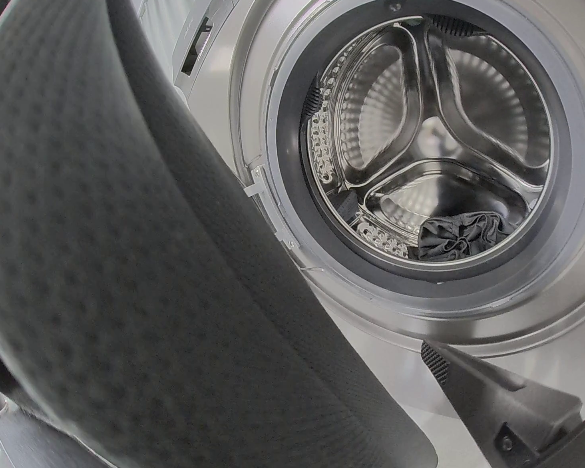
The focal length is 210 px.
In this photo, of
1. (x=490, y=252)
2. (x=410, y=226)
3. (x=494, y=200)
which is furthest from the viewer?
(x=410, y=226)

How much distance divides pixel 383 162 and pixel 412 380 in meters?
0.45

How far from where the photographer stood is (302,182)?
0.28 metres

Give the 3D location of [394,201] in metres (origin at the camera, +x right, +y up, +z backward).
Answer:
(0.251, 0.082, -0.475)

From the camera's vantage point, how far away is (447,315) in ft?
0.56

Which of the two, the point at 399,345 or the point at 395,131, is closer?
the point at 399,345

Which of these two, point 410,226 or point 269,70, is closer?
point 269,70

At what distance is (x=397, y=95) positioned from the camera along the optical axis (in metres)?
0.34

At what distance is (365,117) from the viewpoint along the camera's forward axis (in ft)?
1.37

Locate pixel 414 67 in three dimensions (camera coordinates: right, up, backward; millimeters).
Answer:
(220, 321, -288)

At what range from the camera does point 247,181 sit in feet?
1.03

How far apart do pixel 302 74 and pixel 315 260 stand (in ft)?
0.76

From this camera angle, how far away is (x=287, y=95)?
0.20 meters

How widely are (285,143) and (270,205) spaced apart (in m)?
0.09

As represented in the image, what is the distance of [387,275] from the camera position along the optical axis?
0.26 meters

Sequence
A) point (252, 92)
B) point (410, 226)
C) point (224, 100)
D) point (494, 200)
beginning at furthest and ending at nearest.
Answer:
1. point (410, 226)
2. point (494, 200)
3. point (224, 100)
4. point (252, 92)

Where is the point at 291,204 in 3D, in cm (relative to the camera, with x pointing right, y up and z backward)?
(-0.1, 3.9, -27.0)

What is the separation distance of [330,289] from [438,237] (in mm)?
228

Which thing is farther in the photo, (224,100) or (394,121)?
(394,121)

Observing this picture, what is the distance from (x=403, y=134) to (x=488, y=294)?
357mm

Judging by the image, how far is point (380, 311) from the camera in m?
0.24

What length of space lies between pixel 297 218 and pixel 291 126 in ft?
0.39

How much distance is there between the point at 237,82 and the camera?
0.23 metres
